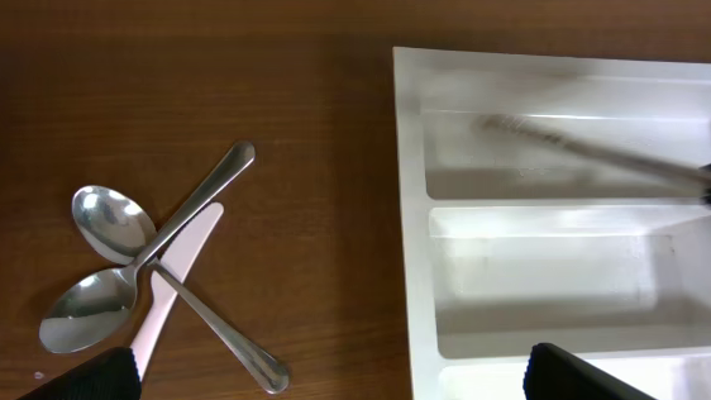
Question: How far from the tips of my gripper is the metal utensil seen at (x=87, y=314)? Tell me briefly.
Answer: 0.233 m, roughly.

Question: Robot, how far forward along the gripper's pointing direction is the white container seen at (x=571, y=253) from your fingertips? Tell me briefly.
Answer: Approx. 0.213 m.

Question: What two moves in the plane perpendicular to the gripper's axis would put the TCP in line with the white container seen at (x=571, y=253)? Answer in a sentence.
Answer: Shift 0.189 m right and 0.094 m down.

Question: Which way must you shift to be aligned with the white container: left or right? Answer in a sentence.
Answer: It's right for the white container.

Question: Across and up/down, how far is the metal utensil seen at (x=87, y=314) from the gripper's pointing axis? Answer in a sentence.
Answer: You'd move 0.160 m left and 0.097 m down.

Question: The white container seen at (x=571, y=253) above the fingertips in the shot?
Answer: Yes.

